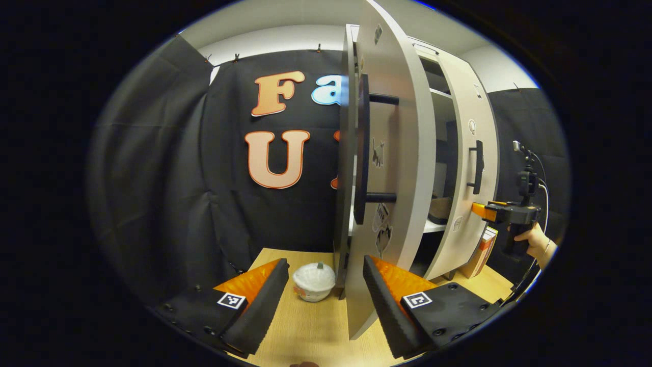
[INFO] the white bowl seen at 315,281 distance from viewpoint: 16.3 inches.
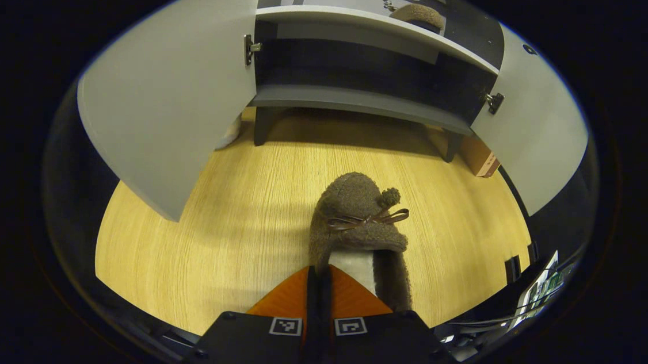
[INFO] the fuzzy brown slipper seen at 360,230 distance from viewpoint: 6.0 inches.
